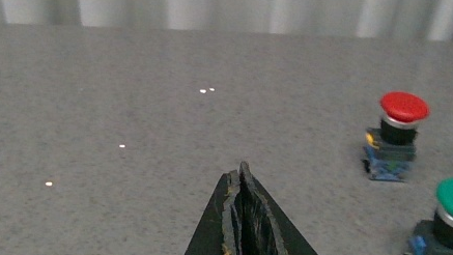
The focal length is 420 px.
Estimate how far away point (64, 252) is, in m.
0.302
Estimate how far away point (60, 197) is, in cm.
35.2
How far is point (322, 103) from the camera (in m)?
0.488
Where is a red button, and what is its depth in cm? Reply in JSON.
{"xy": [401, 106], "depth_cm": 33.8}
